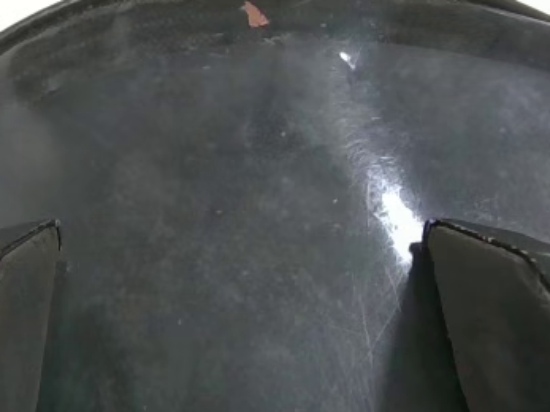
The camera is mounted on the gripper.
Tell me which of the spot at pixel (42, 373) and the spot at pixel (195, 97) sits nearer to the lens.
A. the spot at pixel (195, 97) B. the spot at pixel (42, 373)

B.

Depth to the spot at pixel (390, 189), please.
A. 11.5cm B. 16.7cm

A.

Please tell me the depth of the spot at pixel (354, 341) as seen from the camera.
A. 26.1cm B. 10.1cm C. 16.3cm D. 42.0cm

B.

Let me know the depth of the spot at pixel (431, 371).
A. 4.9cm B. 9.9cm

B.

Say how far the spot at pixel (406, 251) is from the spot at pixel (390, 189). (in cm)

1.2cm

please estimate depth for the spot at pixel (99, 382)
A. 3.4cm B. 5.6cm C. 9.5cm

C.

